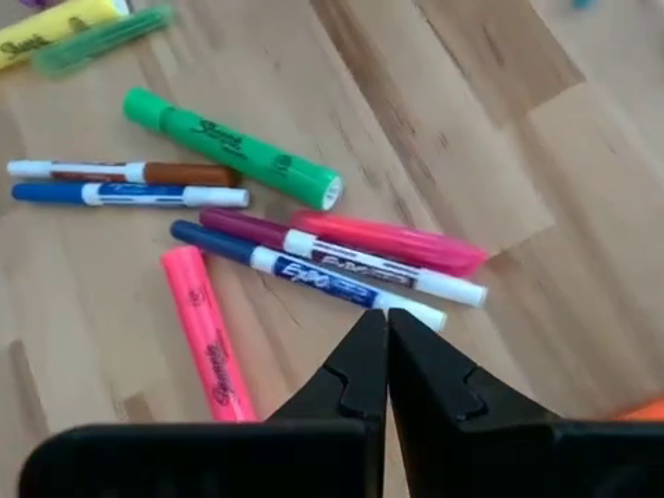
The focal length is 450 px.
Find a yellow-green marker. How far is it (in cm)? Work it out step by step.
Location: (303, 179)
Edges: (224, 164), (239, 132)
Size in the image = √((239 - 224)² + (164 - 132)²) = 35 px
Physical size ≈ 1.6 cm
Depth = focal length × physical size / size in the image = 450 × 1.6 / 35 = 20.6 cm
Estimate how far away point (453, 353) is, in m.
0.079
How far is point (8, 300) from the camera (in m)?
0.244
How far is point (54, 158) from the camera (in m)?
0.252
